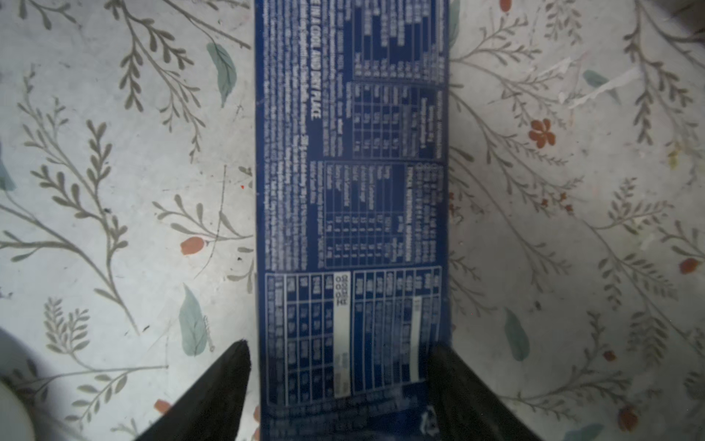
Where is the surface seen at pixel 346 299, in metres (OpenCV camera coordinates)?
(0.002, 0.028, 0.086)

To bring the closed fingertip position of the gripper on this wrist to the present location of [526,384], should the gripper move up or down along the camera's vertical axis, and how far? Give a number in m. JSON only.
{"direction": "down", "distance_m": 0.029}

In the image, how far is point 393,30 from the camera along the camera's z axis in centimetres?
8.5

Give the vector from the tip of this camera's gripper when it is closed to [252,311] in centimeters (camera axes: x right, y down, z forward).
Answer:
(-4.0, -0.8, 2.1)

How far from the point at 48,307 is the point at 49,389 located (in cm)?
3.5

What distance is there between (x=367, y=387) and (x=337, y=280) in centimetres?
3.8

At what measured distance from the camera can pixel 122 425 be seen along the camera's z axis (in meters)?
0.113

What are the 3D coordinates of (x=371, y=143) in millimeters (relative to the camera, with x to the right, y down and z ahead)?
(11, -23, 85)

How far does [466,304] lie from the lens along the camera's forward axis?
12.1cm

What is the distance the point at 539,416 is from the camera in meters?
0.124

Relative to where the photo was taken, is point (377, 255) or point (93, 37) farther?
point (93, 37)

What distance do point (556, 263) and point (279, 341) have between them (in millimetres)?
136

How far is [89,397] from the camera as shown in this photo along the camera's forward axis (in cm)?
11.2

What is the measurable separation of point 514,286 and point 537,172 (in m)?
0.055

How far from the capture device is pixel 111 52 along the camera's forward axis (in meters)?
0.110

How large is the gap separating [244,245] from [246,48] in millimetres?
85

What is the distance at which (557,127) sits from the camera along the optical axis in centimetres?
12.3

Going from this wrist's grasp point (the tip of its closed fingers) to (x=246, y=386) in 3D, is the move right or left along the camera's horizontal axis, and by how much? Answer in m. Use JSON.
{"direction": "left", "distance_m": 0.033}

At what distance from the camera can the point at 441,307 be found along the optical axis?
9.1 centimetres

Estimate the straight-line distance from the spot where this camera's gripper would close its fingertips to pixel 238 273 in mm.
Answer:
56

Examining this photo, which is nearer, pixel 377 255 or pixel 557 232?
pixel 377 255

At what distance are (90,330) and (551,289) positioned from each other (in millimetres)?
220

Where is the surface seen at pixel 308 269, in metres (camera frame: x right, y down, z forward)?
(-0.011, 0.017, 0.085)

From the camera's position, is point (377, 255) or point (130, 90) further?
point (130, 90)

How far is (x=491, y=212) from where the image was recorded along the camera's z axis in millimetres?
122
